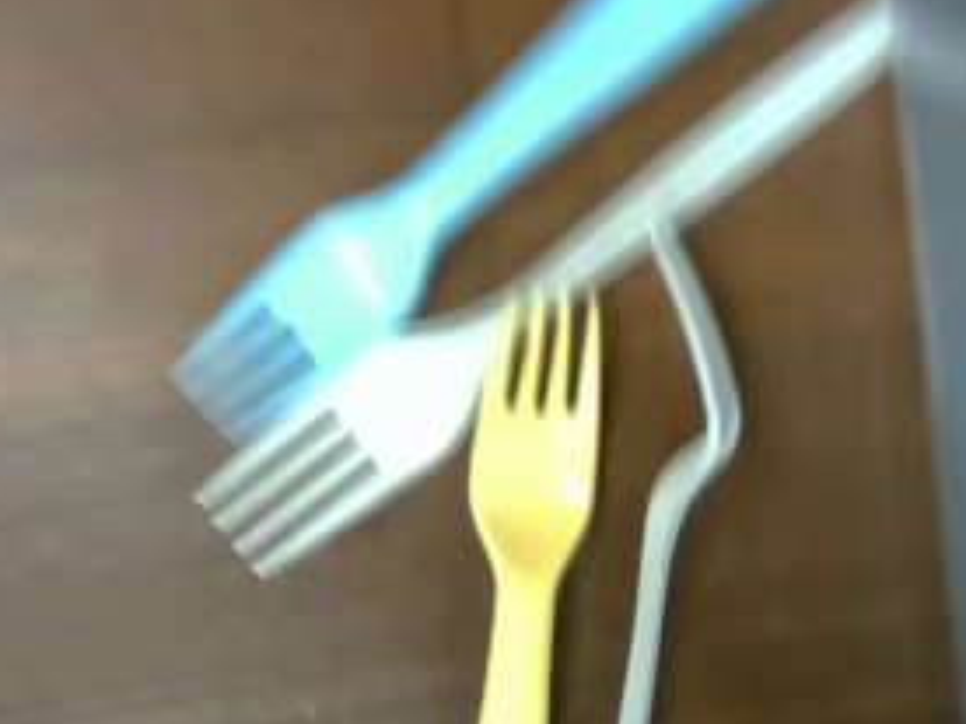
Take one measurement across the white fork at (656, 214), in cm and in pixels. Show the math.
True size ~ 16.7 cm
Edge pixels: (233, 537), (887, 39)
Apparent size = sqrt((887 - 233)**2 + (537 - 39)**2) = 822 px
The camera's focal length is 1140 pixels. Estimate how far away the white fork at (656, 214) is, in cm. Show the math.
Distance from the camera = focal length * true size / apparent size = 1140 * 16.7 / 822 = 23.2 cm
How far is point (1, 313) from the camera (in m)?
0.235
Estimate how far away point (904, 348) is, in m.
0.232
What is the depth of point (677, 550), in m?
0.239
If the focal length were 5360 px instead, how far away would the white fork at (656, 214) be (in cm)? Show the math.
Distance from the camera = focal length * true size / apparent size = 5360 * 16.7 / 822 = 108.9 cm
